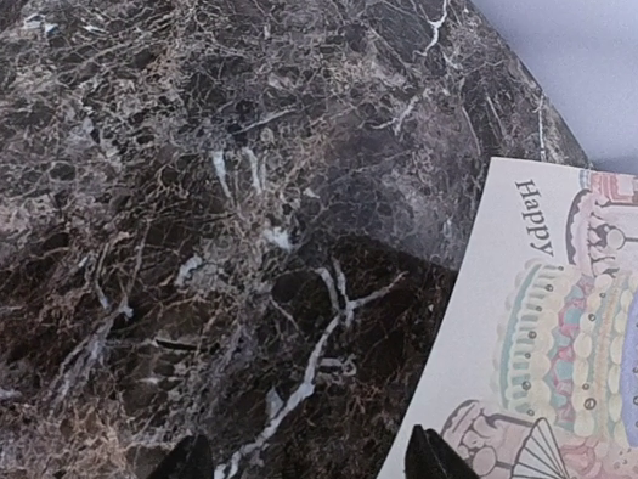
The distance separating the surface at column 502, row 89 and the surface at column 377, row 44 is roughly 6.5 in.
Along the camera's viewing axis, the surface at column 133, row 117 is 6.6 in out.
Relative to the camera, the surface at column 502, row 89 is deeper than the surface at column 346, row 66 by 4.5 in.
